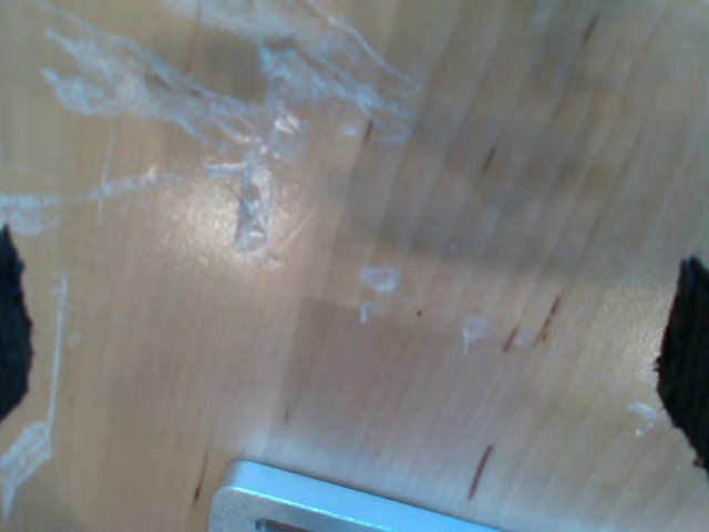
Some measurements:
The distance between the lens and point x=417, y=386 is 0.133 meters.
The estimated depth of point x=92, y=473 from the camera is 0.158 meters.
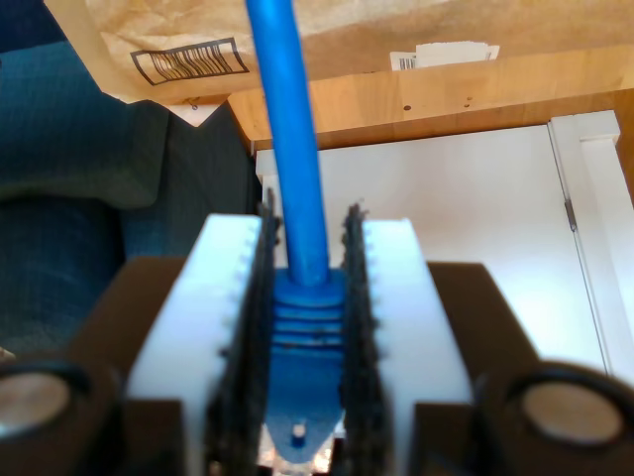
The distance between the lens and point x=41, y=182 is 0.872 meters.
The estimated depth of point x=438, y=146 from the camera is 2.039 meters.
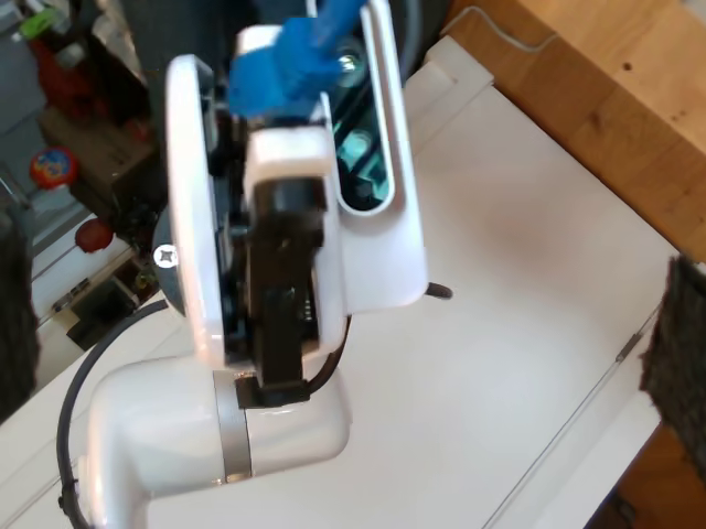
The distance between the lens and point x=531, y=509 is 1.554 meters.
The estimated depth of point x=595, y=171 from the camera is 2.014 meters.
